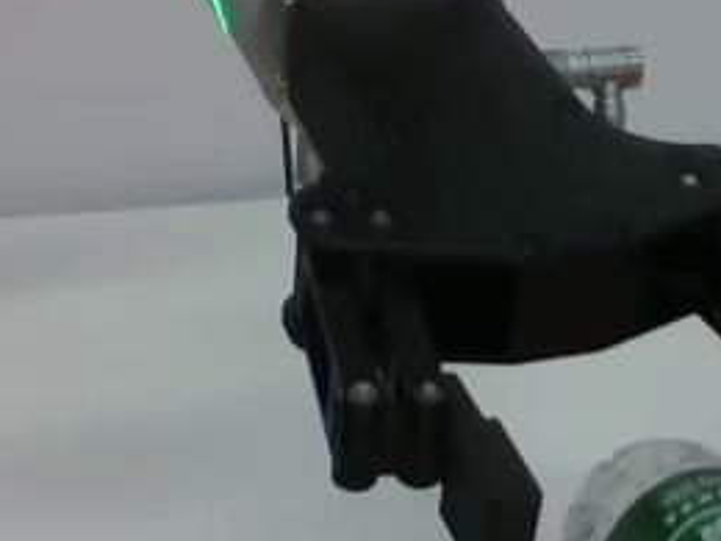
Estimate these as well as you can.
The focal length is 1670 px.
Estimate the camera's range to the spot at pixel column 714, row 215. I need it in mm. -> 312 mm.
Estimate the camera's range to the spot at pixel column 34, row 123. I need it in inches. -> 33 in.
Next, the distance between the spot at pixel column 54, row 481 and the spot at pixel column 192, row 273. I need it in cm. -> 19 cm.
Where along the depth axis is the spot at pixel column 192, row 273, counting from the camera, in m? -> 0.76 m.
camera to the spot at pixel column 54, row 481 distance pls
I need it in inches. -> 23 in.
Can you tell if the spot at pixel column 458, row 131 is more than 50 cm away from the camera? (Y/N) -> N.
